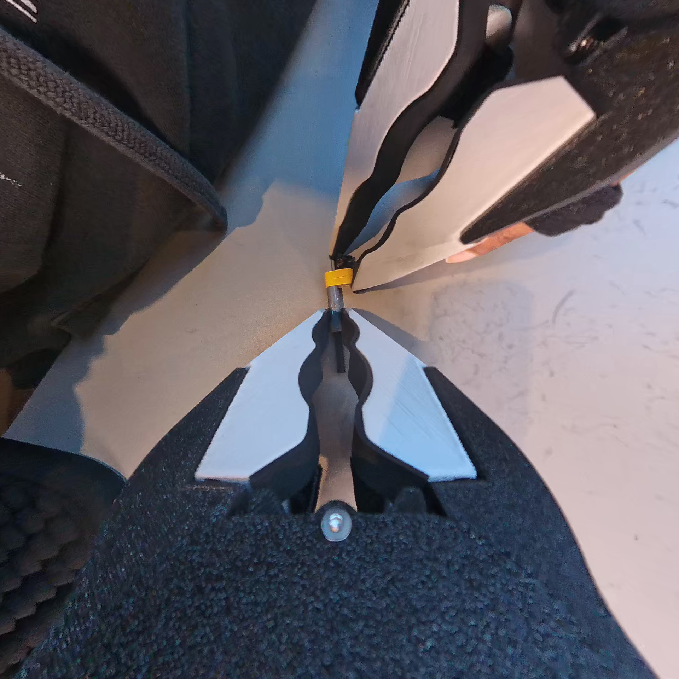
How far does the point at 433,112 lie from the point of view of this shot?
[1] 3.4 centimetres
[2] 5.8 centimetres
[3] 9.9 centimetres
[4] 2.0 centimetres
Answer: [3]
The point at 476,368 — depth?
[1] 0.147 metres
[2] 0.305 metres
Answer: [1]
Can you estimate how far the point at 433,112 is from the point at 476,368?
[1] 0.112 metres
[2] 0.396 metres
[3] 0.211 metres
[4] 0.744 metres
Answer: [1]
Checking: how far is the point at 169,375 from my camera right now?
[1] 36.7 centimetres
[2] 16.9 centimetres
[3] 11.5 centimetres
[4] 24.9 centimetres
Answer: [2]
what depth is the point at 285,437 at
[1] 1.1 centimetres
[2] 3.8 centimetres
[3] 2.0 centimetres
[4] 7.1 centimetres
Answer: [4]
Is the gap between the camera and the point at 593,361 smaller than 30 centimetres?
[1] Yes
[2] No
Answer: [1]
